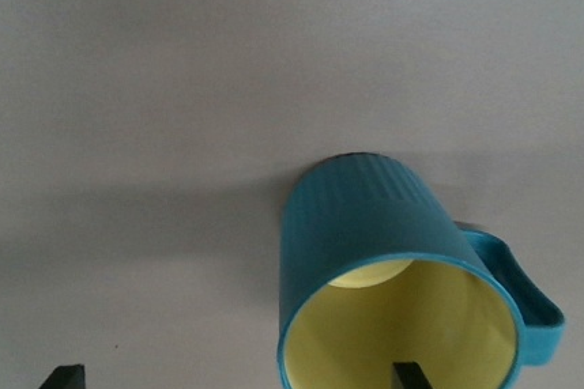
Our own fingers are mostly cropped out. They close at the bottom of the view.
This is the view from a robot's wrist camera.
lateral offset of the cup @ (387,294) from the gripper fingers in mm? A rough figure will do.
67 to the right
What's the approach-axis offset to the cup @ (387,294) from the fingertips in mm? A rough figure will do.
93
